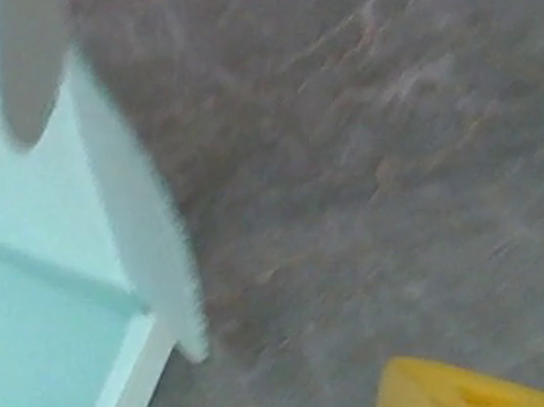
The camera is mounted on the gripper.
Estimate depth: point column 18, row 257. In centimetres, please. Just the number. 25.6
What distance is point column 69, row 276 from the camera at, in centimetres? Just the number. 25.2
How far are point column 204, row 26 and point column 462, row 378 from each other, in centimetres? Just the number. 21.0
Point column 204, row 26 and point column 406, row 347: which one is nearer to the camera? point column 406, row 347
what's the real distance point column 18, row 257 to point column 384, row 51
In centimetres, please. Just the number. 14.4
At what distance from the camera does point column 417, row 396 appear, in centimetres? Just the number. 8.8
